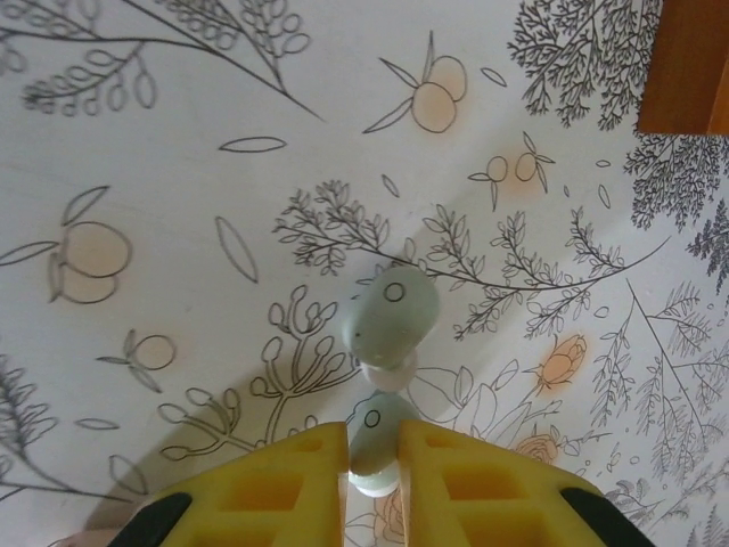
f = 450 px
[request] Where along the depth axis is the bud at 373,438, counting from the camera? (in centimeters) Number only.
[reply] 10.2
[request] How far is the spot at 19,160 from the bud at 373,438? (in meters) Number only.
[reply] 0.083
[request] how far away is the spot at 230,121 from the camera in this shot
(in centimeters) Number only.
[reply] 7.2
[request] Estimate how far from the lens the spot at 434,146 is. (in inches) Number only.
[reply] 3.6
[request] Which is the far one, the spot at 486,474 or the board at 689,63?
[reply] board at 689,63
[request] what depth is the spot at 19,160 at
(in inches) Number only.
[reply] 2.4
